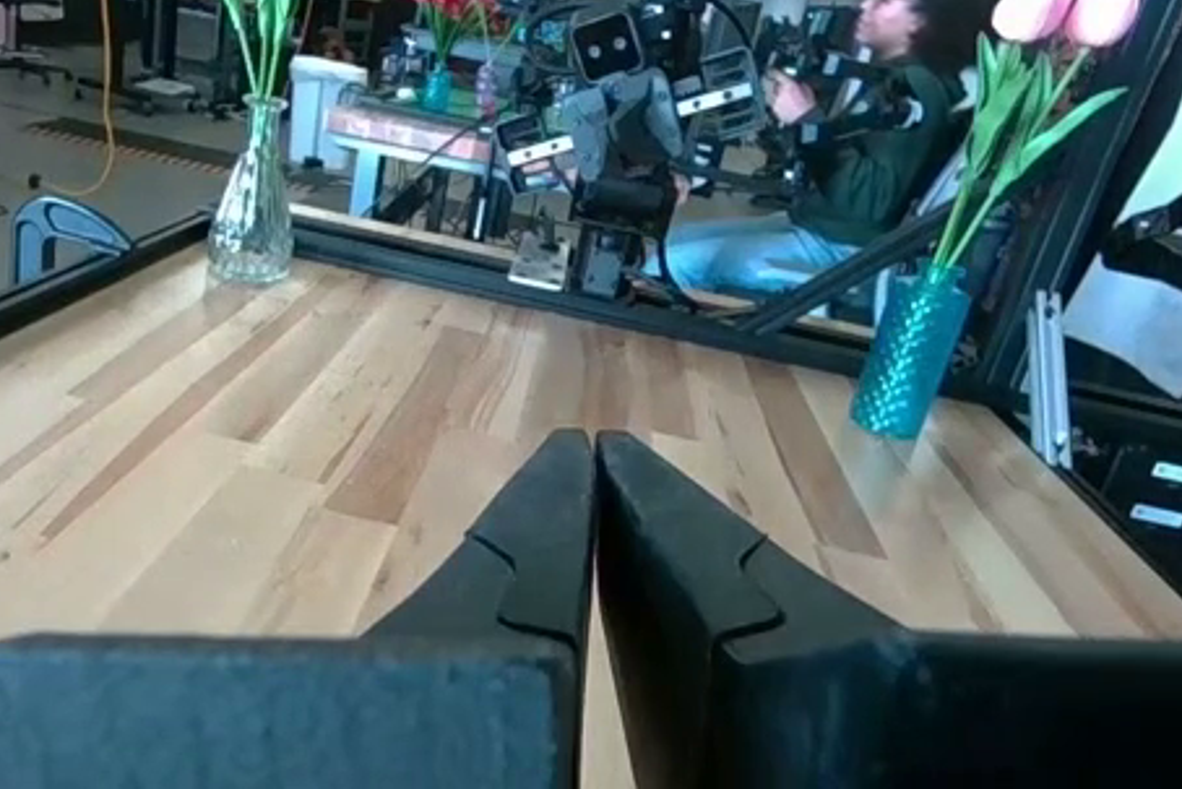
[request] Which object, the pink artificial tulip at pixel x=1107, y=6 or the teal vase at pixel x=928, y=305, has more distance to the camera?
[reply] The teal vase sits farther back.
[request] Please work out how wide the teal vase at pixel x=928, y=305 is.
[reply] About 5.3 cm.
[request] How long would the teal vase at pixel x=928, y=305 be if I held it up to a ruler?
[reply] Around 13.2 cm, longest side.
